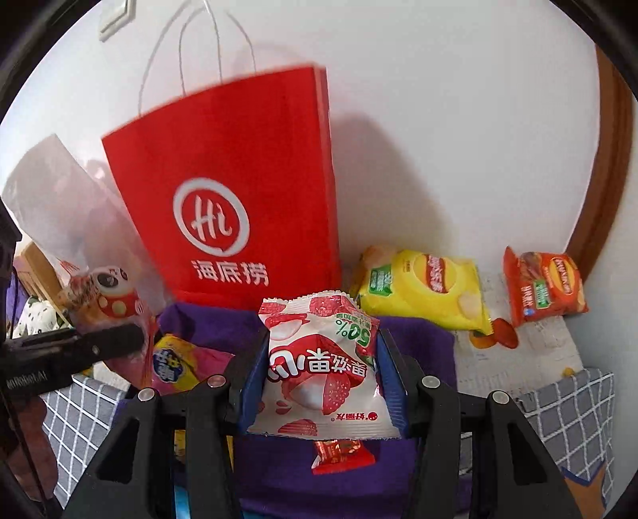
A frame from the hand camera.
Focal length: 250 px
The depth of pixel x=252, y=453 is 179 mm.
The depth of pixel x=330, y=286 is 244 mm.
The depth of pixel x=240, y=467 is 167 mm.
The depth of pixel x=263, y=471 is 166 mm.
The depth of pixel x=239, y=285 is 260 mm.
